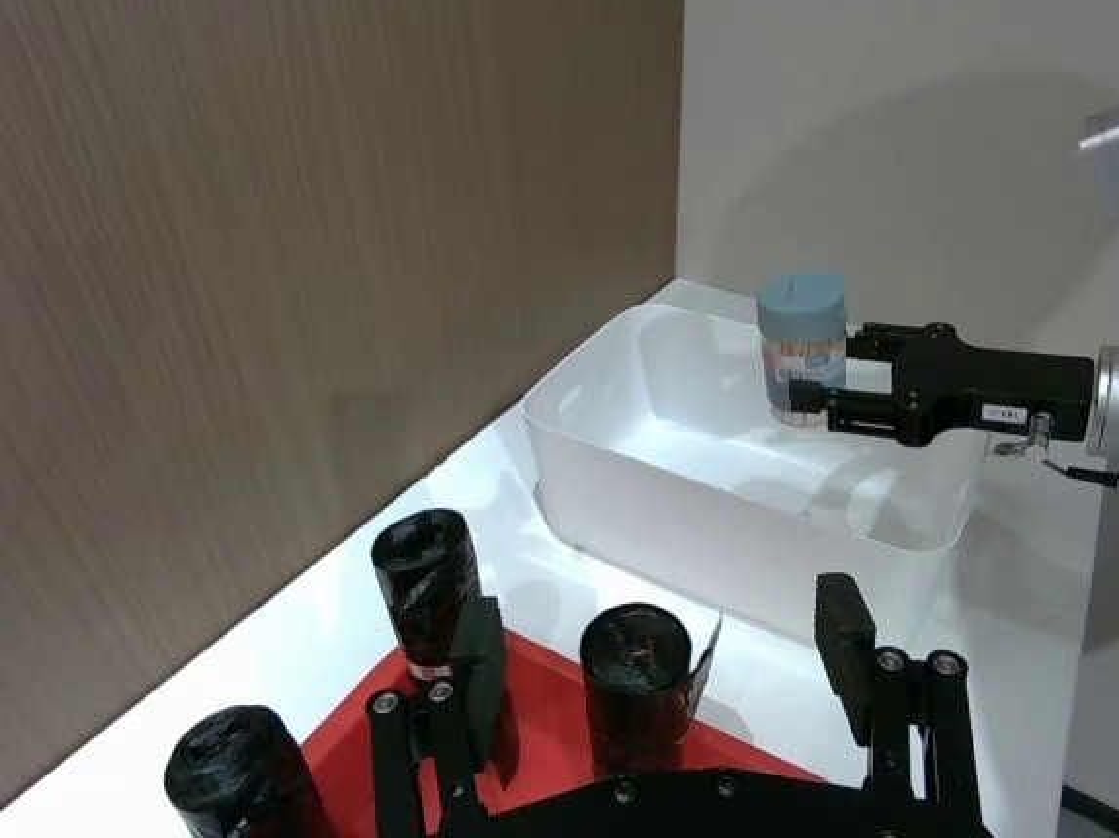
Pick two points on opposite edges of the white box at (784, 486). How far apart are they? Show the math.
Physical span ≈ 29.4 cm
Opposite edges: (538, 382), (948, 555)
Span in pixels = √((948 − 538)² + (555 − 382)²) = 445 px
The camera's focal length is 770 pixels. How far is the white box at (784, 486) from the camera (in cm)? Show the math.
Depth = focal length × physical span / span in pixels = 770 × 29.4 / 445 = 50.9 cm
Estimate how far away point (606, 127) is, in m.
0.749
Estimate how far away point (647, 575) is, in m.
0.553
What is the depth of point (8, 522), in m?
0.384
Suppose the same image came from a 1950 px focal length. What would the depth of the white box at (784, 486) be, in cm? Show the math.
Depth = focal length × physical span / span in pixels = 1950 × 29.4 / 445 = 128.8 cm
